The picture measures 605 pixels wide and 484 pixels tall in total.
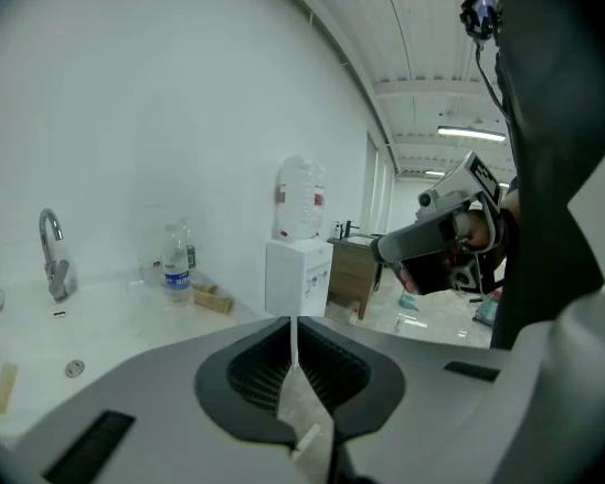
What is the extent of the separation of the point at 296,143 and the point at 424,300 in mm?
2453

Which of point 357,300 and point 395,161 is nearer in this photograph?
point 357,300

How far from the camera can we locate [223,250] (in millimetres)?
742

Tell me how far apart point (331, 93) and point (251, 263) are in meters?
1.687

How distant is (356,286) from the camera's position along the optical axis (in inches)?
61.49

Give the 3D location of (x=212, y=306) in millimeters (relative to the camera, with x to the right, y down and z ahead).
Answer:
(-240, 176, 398)

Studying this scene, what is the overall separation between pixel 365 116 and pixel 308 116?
175.0 centimetres

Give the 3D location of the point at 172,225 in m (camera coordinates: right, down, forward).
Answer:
(-0.307, -0.037, 0.331)

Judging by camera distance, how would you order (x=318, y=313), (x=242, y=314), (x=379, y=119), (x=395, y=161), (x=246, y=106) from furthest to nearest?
(x=395, y=161), (x=379, y=119), (x=318, y=313), (x=246, y=106), (x=242, y=314)

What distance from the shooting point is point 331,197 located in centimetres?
155.3

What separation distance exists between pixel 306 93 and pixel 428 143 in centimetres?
352.3

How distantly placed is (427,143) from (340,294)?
382.7cm

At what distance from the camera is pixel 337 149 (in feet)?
4.917

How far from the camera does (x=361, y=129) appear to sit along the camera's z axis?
2.012 metres

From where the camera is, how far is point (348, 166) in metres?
1.780

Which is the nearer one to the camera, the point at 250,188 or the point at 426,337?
the point at 250,188

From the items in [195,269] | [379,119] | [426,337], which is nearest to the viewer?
[195,269]

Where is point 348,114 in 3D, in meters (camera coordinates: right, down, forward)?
(0.542, -1.469, 1.603)

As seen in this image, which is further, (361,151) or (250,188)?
(361,151)

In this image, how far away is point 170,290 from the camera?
333mm

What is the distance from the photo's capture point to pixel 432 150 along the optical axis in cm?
322.7

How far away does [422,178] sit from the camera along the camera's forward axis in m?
4.058

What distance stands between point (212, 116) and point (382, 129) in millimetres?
3673
